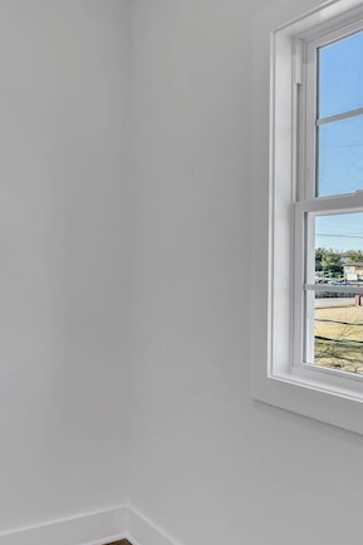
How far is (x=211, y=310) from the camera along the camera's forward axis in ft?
7.43

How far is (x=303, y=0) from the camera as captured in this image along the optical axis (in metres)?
1.82

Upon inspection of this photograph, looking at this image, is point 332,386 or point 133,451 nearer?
point 332,386

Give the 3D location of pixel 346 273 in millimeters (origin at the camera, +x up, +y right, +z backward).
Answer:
(3, 505, -1888)

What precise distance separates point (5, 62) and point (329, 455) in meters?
1.96

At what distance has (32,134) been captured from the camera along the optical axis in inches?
96.2

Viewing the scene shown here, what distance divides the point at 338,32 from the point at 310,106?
24 centimetres

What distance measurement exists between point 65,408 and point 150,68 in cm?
162

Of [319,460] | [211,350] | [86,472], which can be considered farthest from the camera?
[86,472]

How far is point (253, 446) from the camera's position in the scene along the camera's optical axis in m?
2.07

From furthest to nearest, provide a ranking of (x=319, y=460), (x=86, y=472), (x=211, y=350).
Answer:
(x=86, y=472) → (x=211, y=350) → (x=319, y=460)

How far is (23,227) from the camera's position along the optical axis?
8.01 feet

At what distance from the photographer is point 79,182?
2.61m

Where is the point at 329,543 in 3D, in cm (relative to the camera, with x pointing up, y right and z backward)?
(-79, 42, -180)

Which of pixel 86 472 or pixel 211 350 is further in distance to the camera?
pixel 86 472

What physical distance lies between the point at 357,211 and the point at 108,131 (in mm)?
1318

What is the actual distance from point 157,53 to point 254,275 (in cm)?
118

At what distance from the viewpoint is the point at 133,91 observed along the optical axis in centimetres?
273

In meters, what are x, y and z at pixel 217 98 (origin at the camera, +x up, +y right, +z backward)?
(0.67, 0.13, -2.21)

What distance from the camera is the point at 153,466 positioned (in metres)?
2.63

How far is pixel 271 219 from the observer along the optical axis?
6.53ft

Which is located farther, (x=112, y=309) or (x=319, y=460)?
(x=112, y=309)

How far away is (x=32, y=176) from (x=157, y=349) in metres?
0.96
